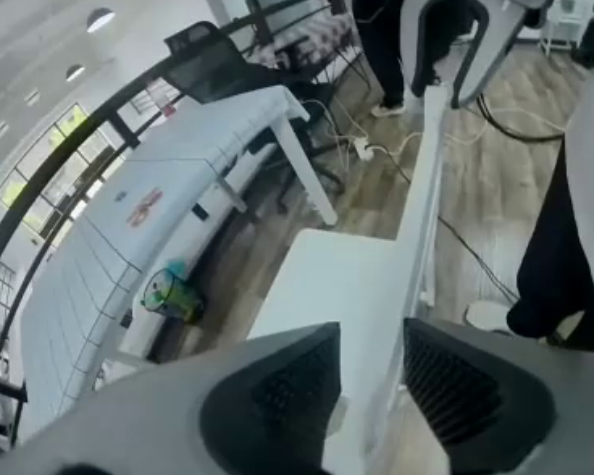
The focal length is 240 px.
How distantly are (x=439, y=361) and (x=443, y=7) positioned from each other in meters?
0.254

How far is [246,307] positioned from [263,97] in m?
0.982

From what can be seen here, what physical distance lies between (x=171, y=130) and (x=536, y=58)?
319.6 cm

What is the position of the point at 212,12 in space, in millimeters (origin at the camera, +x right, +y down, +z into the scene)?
(-1757, -3805, 3323)

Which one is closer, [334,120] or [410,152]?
[410,152]

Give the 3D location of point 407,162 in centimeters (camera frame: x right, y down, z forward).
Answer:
(65.8, -45.6, 132.3)

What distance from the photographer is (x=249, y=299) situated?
130.0 cm

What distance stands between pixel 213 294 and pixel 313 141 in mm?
1325

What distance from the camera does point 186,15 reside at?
3.299 m

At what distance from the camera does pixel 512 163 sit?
0.958m

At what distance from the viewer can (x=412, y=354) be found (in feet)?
0.292

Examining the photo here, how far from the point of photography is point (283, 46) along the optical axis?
1.224 meters

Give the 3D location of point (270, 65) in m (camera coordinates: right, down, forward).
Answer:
(-0.218, -1.052, 1.334)

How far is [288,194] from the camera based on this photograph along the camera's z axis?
1.628 metres

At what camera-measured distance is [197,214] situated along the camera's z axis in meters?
1.637

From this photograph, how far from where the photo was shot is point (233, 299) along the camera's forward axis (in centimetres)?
134.9

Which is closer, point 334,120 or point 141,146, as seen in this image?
point 141,146

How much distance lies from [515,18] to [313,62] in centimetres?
148.2

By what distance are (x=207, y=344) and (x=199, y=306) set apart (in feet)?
0.747

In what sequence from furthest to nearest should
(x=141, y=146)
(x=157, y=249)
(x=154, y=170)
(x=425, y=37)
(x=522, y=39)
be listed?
(x=522, y=39) > (x=141, y=146) > (x=154, y=170) > (x=157, y=249) > (x=425, y=37)

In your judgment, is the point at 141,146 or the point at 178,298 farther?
the point at 178,298

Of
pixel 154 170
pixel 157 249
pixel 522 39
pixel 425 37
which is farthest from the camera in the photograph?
pixel 522 39

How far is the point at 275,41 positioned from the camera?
68.40 inches
